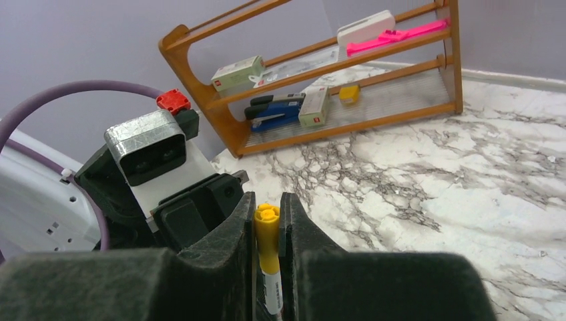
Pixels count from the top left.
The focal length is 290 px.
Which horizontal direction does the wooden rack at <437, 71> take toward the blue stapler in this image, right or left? left
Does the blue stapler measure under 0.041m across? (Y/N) N
